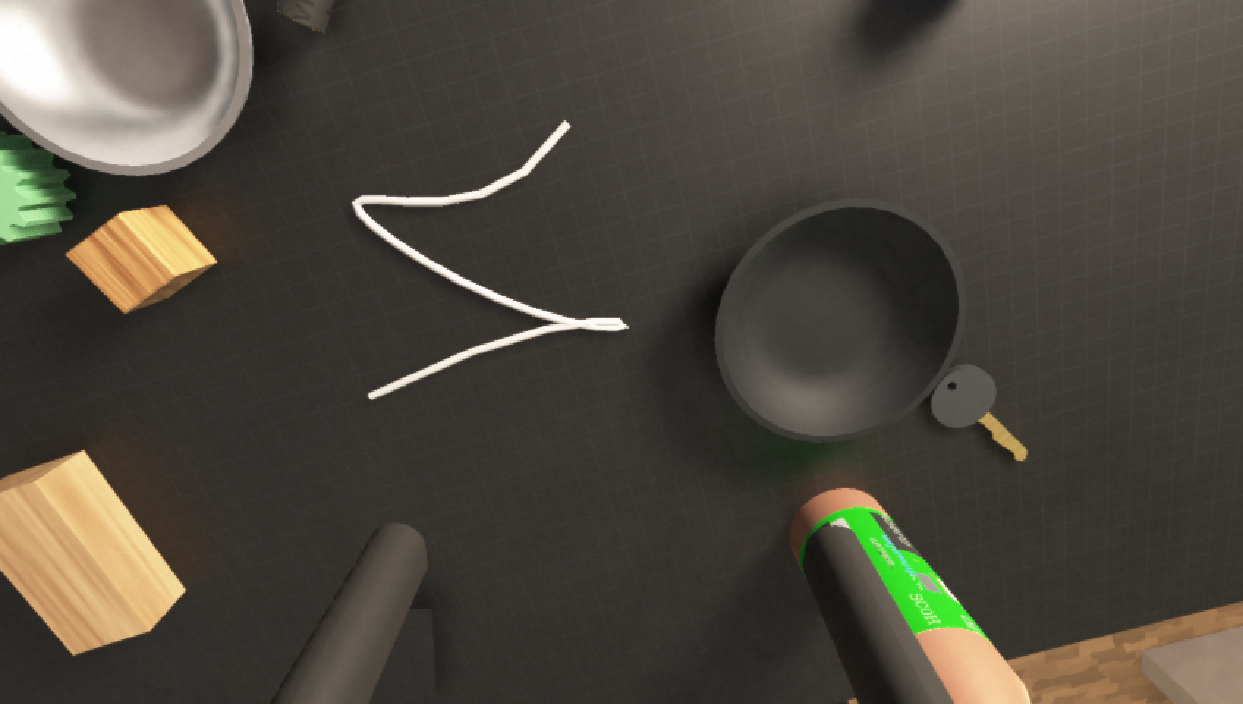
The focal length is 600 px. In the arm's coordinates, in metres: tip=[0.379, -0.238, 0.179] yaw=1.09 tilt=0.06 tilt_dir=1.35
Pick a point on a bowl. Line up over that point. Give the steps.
Bowl: pixel (840, 320)
Spot straight below the gripper: (602, 385)
Gap right in the image ≈ 0.096 m
Gap up in the image ≈ 0.028 m
Image right, in the arm's axes = (cos(yaw), sin(yaw)) = (cos(1.09), sin(1.09)) = (0.462, 0.887)
Image up, in the arm's axes = (-sin(yaw), cos(yaw)) = (-0.887, 0.462)
Move = gap right × image right + gap up × image up = 0.096 × (0.462, 0.887) + 0.028 × (-0.887, 0.462) = (0.020, 0.098) m
Target = tip + move = (0.379, -0.238) + (0.020, 0.098) = (0.399, -0.140) m
Distance to move = √(0.020² + 0.098²) = 0.100 m
Lined up before the move (within 0.02 m)? 0.100 ≥ 0.02, so no
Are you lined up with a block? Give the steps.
Block: pixel (409, 665)
Spot straight below the gripper: (602, 385)
Gap right in the image ≈ -0.086 m
Gap up in the image ≈ -0.126 m
Image right, in the arm's axes = (cos(yaw), sin(yaw)) = (cos(1.09), sin(1.09)) = (0.462, 0.887)
Image up, in the arm's axes = (-sin(yaw), cos(yaw)) = (-0.887, 0.462)
Move = gap right × image right + gap up × image up = -0.086 × (0.462, 0.887) + (-0.126) × (-0.887, 0.462) = (0.072, -0.134) m
Target = tip + move = (0.379, -0.238) + (0.072, -0.134) = (0.451, -0.372) m
Distance to move = √(0.072² + (-0.134)²) = 0.152 m
Lined up (within 0.02 m)? 0.152 ≥ 0.02, so no
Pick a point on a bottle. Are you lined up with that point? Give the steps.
Bottle: pixel (916, 599)
Spot straight below the gripper: (602, 385)
Gap right in the image ≈ 0.106 m
Gap up in the image ≈ -0.053 m
Image right, in the arm's axes = (cos(yaw), sin(yaw)) = (cos(1.09), sin(1.09)) = (0.462, 0.887)
Image up, in the arm's axes = (-sin(yaw), cos(yaw)) = (-0.887, 0.462)
Move = gap right × image right + gap up × image up = 0.106 × (0.462, 0.887) + (-0.053) × (-0.887, 0.462) = (0.096, 0.070) m
Target = tip + move = (0.379, -0.238) + (0.096, 0.070) = (0.475, -0.168) m
Distance to move = √(0.096² + 0.070²) = 0.119 m
Lined up (within 0.02 m)? 0.119 ≥ 0.02, so no
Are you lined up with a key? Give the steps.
Key: pixel (971, 405)
Spot straight below the gripper: (602, 385)
Gap right in the image ≈ 0.159 m
Gap up in the image ≈ -0.010 m
Image right, in the arm's axes = (cos(yaw), sin(yaw)) = (cos(1.09), sin(1.09)) = (0.462, 0.887)
Image up, in the arm's axes = (-sin(yaw), cos(yaw)) = (-0.887, 0.462)
Move = gap right × image right + gap up × image up = 0.159 × (0.462, 0.887) + (-0.010) × (-0.887, 0.462) = (0.082, 0.136) m
Target = tip + move = (0.379, -0.238) + (0.082, 0.136) = (0.461, -0.102) m
Distance to move = √(0.082² + 0.136²) = 0.159 m
Lined up (within 0.02 m)? 0.159 ≥ 0.02, so no
